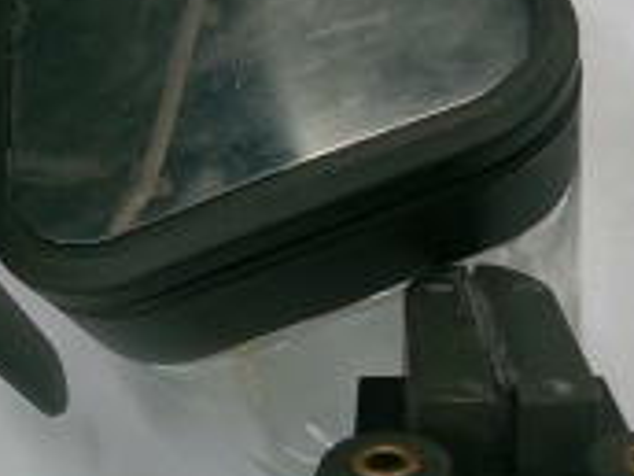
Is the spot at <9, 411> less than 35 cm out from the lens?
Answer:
Yep.
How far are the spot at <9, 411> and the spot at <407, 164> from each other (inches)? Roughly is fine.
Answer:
5 in.
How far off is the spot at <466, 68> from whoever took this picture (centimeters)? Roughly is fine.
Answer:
10 cm.
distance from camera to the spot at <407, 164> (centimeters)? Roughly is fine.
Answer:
10 cm.
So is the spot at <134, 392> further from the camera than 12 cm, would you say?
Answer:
Yep.
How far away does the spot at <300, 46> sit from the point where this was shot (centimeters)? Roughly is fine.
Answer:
11 cm.
